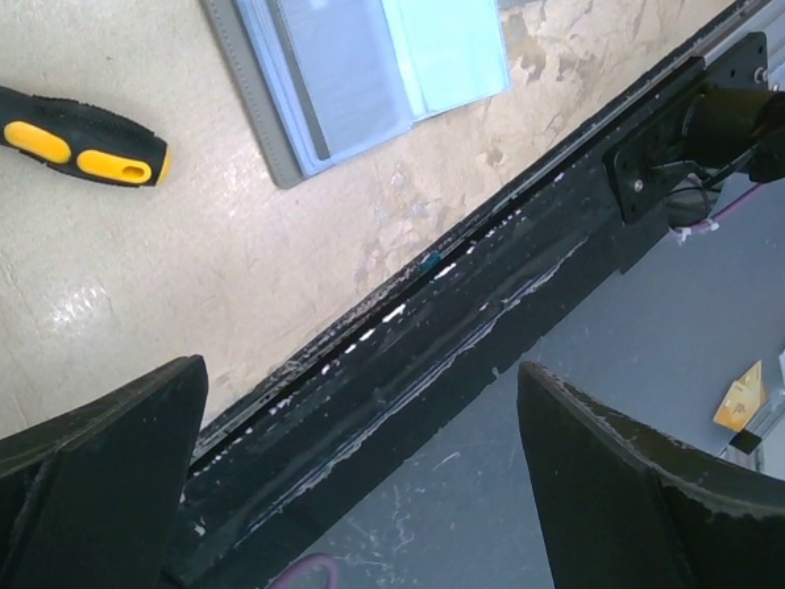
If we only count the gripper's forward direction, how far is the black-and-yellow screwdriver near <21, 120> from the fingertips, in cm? around 10.8 cm
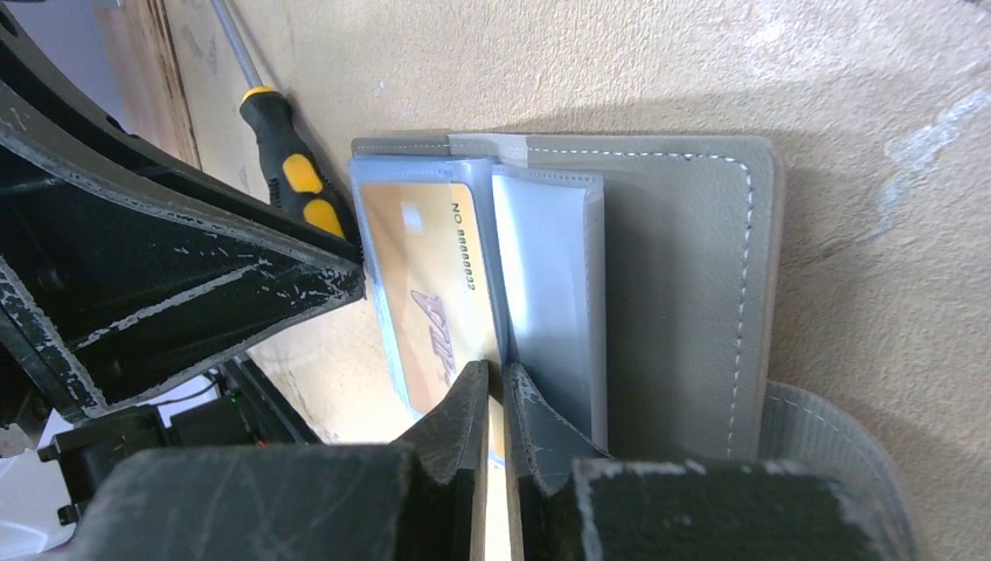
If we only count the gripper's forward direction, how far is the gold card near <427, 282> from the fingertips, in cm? around 2.4 cm
